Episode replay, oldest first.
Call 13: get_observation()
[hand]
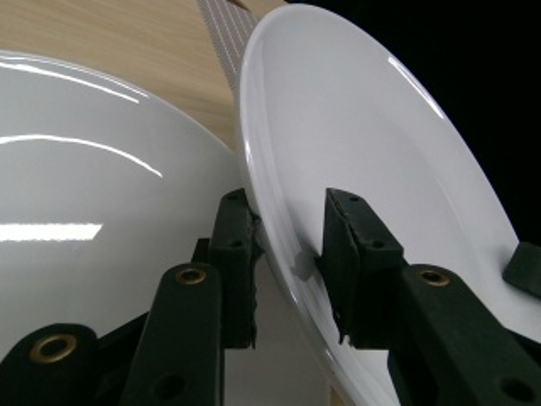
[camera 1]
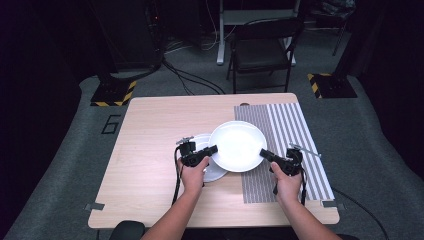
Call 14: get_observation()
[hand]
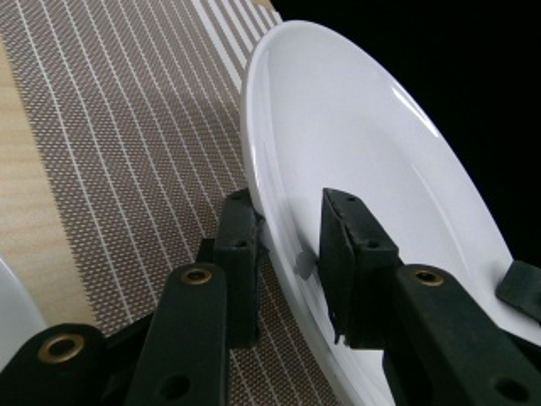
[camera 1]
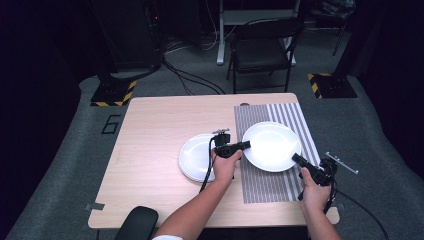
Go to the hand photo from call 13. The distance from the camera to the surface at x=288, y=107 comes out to 16.4 centimetres.
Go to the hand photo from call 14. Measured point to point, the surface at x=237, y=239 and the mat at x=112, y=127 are 13.0 centimetres apart.
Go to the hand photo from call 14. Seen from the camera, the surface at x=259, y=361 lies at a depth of 17.1 centimetres.
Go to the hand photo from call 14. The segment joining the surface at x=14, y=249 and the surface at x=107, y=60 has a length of 12.2 centimetres.
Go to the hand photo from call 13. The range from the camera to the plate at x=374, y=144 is 21.0 centimetres.
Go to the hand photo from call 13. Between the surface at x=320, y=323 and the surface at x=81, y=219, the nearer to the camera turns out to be the surface at x=320, y=323.
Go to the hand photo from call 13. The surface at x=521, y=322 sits 20.1 centimetres from the camera.
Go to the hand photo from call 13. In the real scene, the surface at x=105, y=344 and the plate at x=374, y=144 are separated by 18.2 centimetres, point to point.
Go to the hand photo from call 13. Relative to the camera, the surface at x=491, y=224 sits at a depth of 22.6 centimetres.
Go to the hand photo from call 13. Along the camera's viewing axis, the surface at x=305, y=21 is 17.5 centimetres out.
